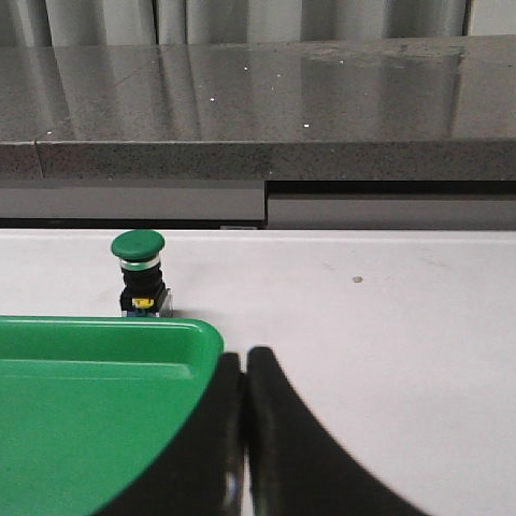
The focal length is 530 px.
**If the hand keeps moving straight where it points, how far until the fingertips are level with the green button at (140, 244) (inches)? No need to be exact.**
~10 in

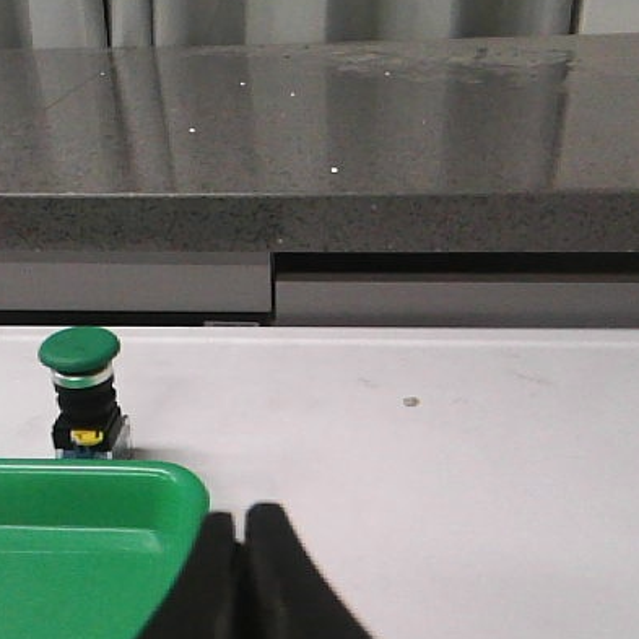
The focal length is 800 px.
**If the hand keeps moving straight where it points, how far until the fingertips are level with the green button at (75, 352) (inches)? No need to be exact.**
~10 in

